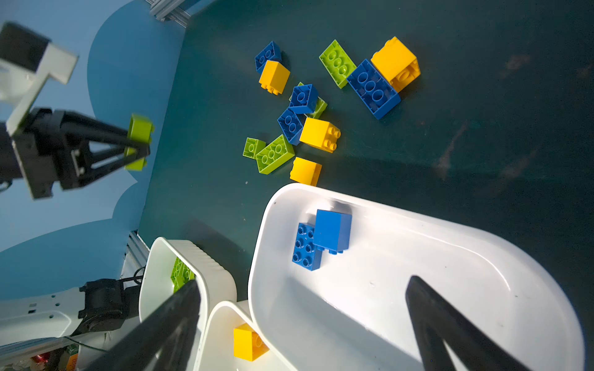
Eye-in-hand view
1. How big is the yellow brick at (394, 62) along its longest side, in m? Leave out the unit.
0.047
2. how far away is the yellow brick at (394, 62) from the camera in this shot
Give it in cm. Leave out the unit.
22.2
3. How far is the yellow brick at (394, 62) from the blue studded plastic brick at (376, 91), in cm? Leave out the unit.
3.2
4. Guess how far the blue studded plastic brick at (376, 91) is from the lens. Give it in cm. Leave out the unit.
24.0
